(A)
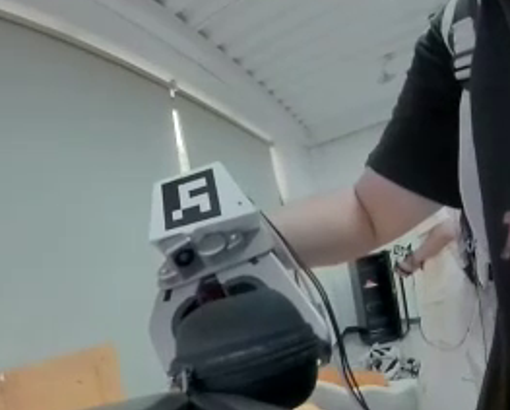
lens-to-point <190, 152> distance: 2.10 m
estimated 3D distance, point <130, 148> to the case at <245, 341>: 1.66 m
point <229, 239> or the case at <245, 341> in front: The case at <245, 341>
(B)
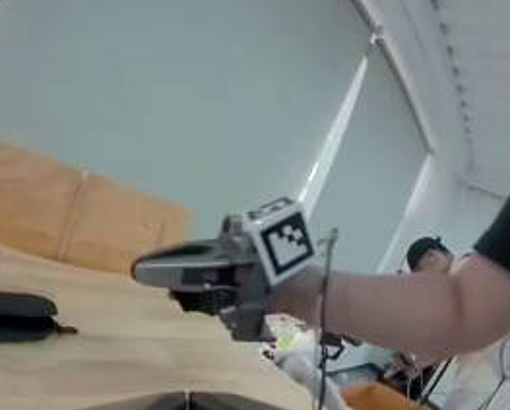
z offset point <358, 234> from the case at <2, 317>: 2.23 m
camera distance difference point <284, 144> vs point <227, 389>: 1.13 m
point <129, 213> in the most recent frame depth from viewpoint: 0.85 m
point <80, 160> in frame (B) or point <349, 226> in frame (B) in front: Point <80, 160> in frame (B)
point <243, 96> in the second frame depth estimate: 1.36 m
